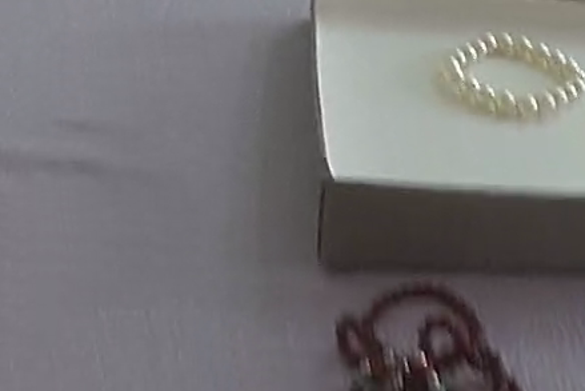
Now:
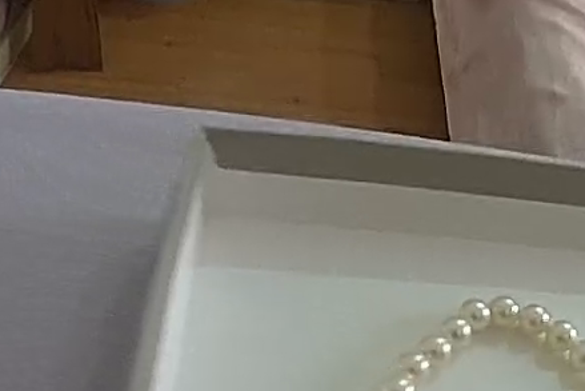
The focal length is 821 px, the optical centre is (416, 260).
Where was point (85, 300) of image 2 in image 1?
[254, 45]
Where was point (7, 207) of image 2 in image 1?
[189, 14]
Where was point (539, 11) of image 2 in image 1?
hidden
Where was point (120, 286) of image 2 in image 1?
[273, 40]
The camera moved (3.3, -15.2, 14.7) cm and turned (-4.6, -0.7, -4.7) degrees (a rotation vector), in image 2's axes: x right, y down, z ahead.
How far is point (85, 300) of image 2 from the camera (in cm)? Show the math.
Same point in image 1: (254, 45)
Lens distortion: too large to triangulate
Depth ≈ 22.6 cm
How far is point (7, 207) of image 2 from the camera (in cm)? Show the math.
Same point in image 1: (189, 14)
Lens distortion: too large to triangulate
Depth ≈ 24.5 cm
